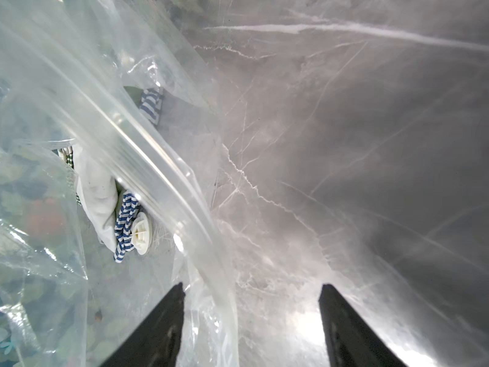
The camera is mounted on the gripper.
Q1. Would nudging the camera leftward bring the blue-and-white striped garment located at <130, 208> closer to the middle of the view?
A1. Yes

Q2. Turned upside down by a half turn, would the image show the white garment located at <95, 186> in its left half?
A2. No

